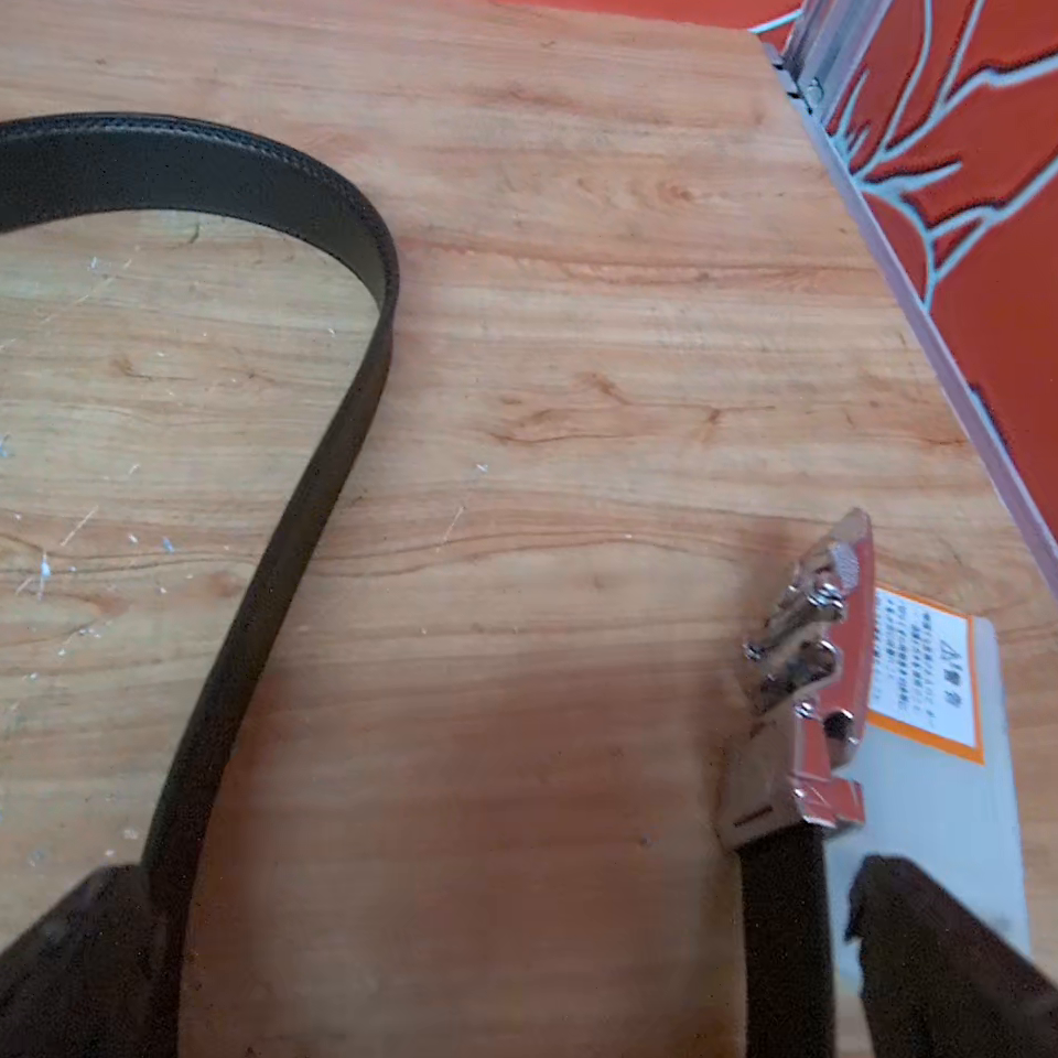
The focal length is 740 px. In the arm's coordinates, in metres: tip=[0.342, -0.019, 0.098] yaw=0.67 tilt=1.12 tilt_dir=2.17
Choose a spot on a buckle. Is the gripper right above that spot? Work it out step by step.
Buckle: pixel (812, 649)
Spot straight below the gripper: (447, 981)
Offset right in the image ~ 0.081 m
Offset up in the image ~ 0.062 m
Image right, in the arm's axes = (cos(yaw), sin(yaw)) = (cos(0.67), sin(0.67)) = (0.784, 0.621)
Image up, in the arm's axes = (-sin(yaw), cos(yaw)) = (-0.621, 0.784)
Move = offset right * image right + offset up * image up = 0.081 * (0.784, 0.621) + 0.062 * (-0.621, 0.784) = (0.025, 0.099) m
New position = tip + move = (0.342, -0.019) + (0.025, 0.099) = (0.367, 0.080) m
Distance to move = sqrt(0.025**2 + 0.099**2) = 0.102 m
Lined up (within 0.02 m)? 0.102 >= 0.02, so no
